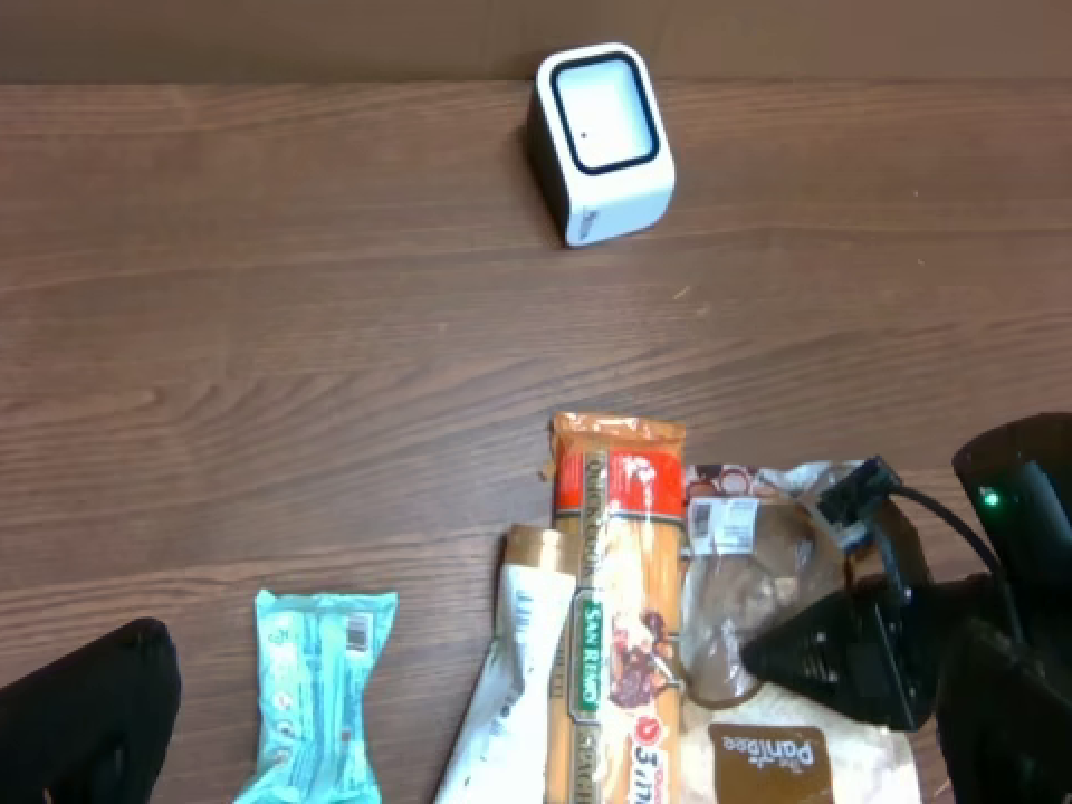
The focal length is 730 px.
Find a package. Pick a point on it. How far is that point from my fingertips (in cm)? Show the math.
Where the fingertips would meet: at (538, 661), depth ~ 9.5 cm
Package: at (615, 691), depth ~ 45.1 cm
Ahead = object depth - fingertip depth = 45.1 - 9.5 = 35.6 cm
Right of the fingertips ~ 4.4 cm
Down from the fingertips ~ 14.5 cm
Straight-line distance = sqrt(ahead**2 + right**2 + down**2) = sqrt(35.6**2 + 4.4**2 + 14.5**2) = 38.7 cm
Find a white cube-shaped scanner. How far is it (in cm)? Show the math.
Position in the image: (599, 152)
Edges: (570, 49), (621, 232)
Apparent size = sqrt((621 - 570)**2 + (232 - 49)**2) = 190 px
True size ~ 13.8 cm
Distance from the camera = focal length * true size / apparent size = 730 * 13.8 / 190 = 53.0 cm
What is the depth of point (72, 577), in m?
0.448
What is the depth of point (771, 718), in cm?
48.0
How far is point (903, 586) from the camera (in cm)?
37.6
